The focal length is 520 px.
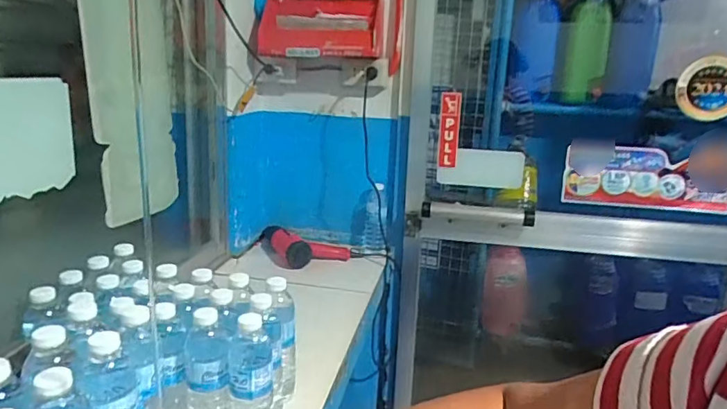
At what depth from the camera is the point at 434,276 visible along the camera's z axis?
230.9 centimetres

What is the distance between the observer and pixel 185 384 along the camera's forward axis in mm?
702

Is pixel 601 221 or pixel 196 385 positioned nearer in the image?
pixel 196 385

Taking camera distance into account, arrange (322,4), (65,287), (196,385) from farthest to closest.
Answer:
(322,4), (65,287), (196,385)

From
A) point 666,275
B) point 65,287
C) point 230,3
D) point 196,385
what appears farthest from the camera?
point 666,275

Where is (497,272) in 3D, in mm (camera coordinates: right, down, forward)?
(609, 310, 2337)

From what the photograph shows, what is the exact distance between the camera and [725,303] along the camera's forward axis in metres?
1.347

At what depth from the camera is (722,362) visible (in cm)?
24.0

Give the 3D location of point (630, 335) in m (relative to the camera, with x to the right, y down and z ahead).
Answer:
(1.185, 0.581, 2.288)

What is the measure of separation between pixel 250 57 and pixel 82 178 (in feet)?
1.903

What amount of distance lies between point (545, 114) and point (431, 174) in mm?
592

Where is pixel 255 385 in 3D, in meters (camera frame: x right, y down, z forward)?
(-0.143, 0.239, 0.682)

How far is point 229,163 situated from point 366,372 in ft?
2.496

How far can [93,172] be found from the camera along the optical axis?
90.6 cm

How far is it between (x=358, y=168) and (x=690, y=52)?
1.527 m

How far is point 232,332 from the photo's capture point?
745mm

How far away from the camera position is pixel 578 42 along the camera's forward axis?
217.1cm

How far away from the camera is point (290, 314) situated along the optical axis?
2.678ft

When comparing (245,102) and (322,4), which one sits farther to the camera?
(245,102)

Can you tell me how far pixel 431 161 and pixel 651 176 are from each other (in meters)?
1.020

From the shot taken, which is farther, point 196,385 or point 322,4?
point 322,4

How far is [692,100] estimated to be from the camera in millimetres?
1217

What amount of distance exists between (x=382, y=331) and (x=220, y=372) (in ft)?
2.949
